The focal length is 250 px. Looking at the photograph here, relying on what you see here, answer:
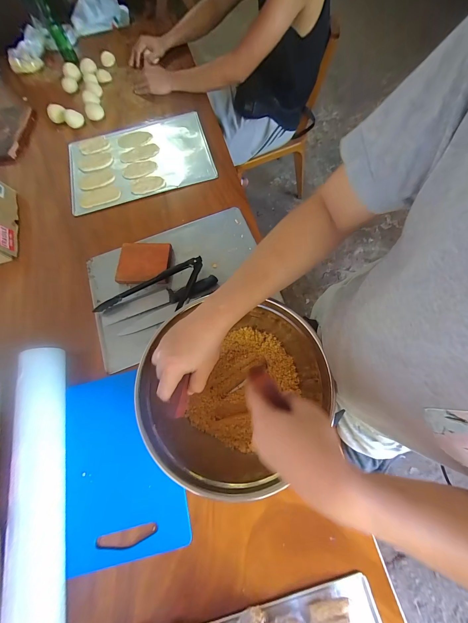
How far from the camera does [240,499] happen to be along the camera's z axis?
1.114 ft

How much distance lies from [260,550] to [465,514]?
1.220 ft

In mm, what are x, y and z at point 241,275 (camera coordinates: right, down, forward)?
(10, -46, 317)

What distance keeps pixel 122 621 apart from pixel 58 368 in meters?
0.466

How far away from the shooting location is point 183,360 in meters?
0.320

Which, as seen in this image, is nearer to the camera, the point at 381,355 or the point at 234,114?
the point at 381,355

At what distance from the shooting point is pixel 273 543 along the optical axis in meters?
0.442

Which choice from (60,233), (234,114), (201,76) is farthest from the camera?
(234,114)

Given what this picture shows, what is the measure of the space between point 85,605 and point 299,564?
0.382m

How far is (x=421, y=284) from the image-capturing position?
0.233 metres

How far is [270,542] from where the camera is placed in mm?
443

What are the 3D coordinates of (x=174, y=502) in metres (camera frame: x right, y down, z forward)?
(-0.117, 0.373, 0.482)

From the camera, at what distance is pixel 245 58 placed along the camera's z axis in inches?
32.77

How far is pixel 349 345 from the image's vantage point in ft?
1.058

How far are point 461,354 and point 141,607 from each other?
24.90 inches

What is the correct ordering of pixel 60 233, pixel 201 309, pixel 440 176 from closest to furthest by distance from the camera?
pixel 440 176
pixel 201 309
pixel 60 233

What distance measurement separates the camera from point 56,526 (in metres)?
0.460

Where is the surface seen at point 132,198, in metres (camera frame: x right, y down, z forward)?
(-0.314, -0.351, 0.764)

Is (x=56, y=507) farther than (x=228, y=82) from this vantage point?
No

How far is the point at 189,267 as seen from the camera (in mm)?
629

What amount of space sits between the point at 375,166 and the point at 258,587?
0.644 m

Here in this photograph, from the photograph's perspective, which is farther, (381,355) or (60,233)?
(60,233)

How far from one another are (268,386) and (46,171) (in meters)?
1.002
